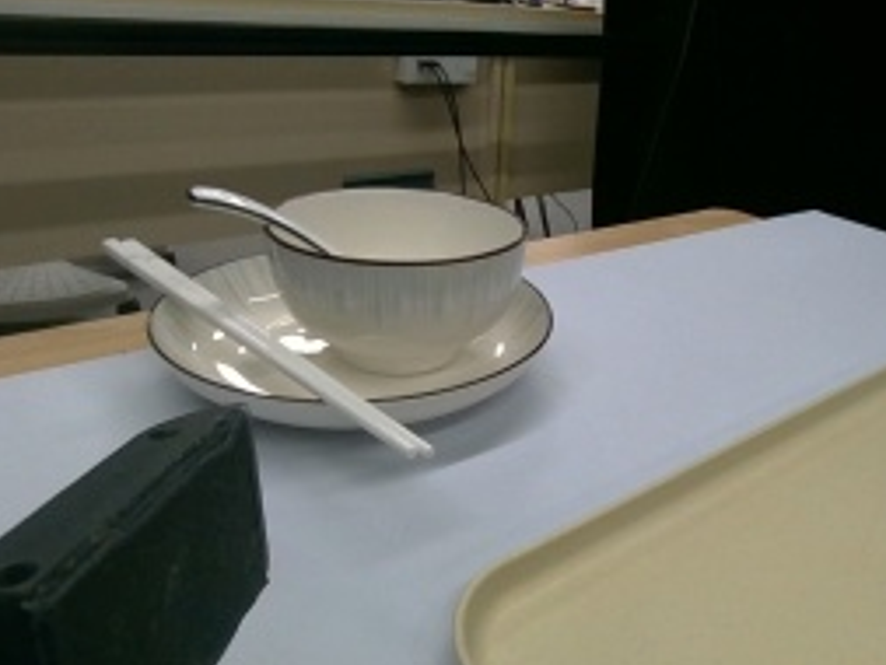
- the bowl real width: 100 mm
